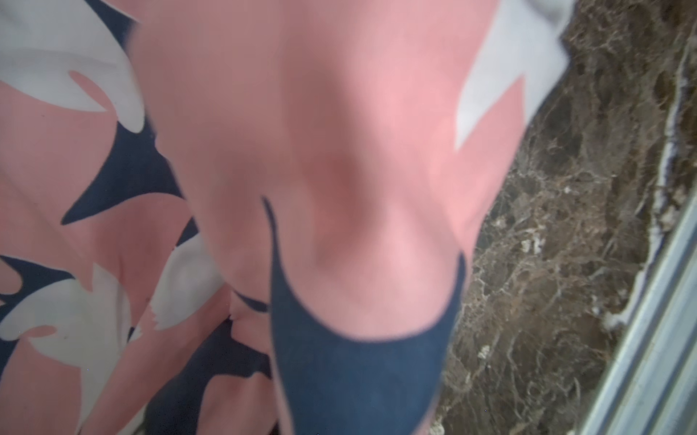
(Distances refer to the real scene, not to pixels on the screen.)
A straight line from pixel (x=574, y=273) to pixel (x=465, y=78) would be 16 cm long.
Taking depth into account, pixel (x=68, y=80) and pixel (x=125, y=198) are 5 cm apart.
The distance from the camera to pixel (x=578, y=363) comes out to 15 cm.
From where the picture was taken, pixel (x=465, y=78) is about 5 cm away.
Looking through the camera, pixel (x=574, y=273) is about 15 cm away.
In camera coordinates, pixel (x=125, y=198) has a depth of 11 cm.
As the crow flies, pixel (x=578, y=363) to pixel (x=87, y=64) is 30 cm.
